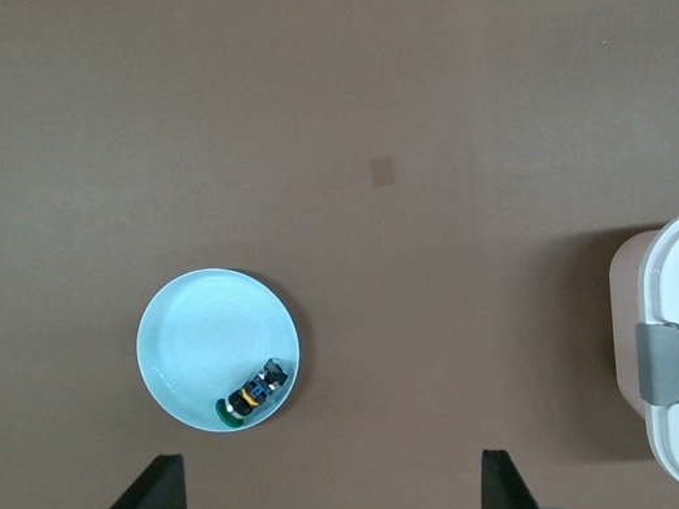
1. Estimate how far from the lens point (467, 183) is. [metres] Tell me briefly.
Point (467, 183) has a depth from the camera of 0.53 metres.
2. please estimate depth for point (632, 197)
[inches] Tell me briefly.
From where the picture was taken, point (632, 197) is about 20 inches away.
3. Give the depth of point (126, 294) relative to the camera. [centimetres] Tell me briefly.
The estimated depth of point (126, 294) from the camera is 59 centimetres.
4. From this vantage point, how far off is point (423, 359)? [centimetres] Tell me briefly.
The range from the camera to point (423, 359) is 55 centimetres.
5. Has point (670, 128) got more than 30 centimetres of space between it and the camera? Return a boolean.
True
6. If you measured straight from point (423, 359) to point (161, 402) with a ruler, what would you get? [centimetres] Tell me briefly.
The direct distance between point (423, 359) and point (161, 402) works out to 30 centimetres.
